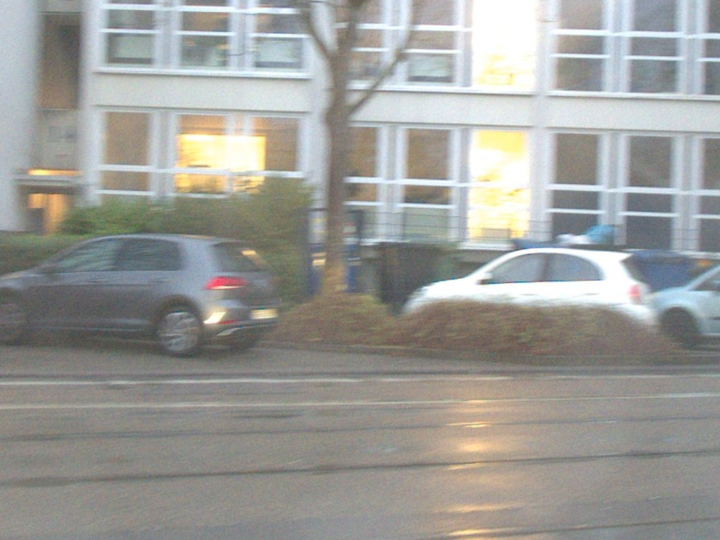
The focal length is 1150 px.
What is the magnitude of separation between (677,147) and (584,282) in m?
12.7

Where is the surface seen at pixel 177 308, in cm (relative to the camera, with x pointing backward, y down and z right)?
(-1401, 45, -224)

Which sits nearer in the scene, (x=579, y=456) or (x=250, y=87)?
(x=579, y=456)

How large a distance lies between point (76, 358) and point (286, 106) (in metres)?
14.5

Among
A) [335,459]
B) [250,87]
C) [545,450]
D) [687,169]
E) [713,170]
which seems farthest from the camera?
[713,170]

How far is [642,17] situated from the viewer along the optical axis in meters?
33.0

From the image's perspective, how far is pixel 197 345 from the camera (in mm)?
13931

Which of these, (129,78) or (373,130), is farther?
(373,130)

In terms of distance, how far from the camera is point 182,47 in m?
27.3

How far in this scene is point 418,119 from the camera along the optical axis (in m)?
28.6

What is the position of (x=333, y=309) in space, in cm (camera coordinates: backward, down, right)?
(-1658, 55, -40)

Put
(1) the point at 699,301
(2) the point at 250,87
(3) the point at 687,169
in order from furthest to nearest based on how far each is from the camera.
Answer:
(3) the point at 687,169 → (2) the point at 250,87 → (1) the point at 699,301

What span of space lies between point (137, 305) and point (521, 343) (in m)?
5.02

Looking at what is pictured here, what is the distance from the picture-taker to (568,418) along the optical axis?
32.1 ft

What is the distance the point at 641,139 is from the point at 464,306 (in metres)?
18.9

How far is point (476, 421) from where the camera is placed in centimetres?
948

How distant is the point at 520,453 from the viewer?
8170 millimetres

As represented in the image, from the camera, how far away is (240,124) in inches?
1066

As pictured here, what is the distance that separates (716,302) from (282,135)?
16.2 metres

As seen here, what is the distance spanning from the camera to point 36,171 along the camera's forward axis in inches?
1099

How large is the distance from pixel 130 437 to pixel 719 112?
23.5 meters

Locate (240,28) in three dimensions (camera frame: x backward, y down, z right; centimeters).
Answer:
(-2704, -549, -284)

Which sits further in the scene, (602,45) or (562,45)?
(602,45)
